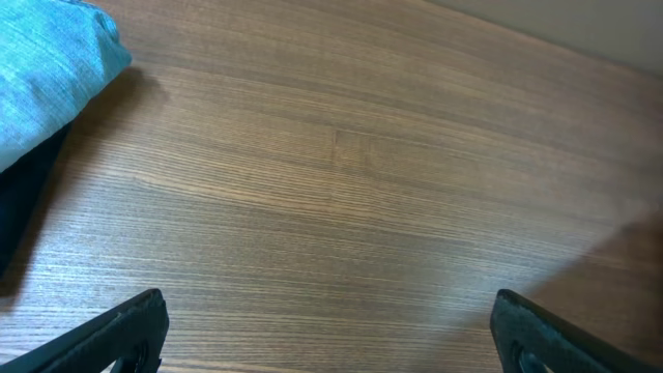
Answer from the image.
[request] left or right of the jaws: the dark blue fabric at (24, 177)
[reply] Left
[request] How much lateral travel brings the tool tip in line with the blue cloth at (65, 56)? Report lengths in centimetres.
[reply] Left by 18.7 centimetres
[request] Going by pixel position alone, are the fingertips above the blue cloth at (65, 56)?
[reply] No
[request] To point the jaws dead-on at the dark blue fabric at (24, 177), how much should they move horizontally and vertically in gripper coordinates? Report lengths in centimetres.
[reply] Left by 21.1 centimetres; down by 2.2 centimetres
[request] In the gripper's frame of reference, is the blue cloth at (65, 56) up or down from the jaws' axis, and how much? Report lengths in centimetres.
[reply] Up by 5.2 centimetres
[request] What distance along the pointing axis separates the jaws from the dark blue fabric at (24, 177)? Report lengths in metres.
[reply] 0.136 metres
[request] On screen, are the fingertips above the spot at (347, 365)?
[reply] Yes
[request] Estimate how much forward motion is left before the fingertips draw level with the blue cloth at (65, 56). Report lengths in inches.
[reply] 7.0 inches
